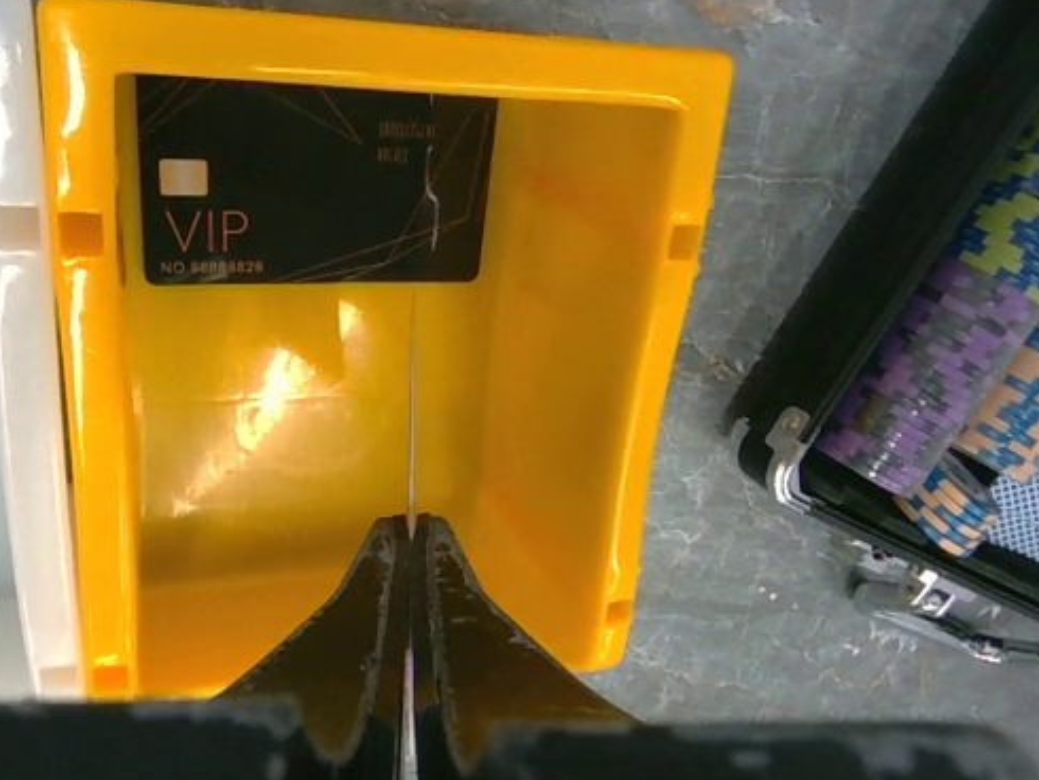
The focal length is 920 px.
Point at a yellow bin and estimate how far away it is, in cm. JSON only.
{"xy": [425, 371], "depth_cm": 25.9}
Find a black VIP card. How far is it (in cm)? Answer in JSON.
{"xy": [312, 183], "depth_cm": 22.7}
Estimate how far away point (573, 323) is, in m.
0.211
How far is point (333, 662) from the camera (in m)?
0.085
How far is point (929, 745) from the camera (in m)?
0.033
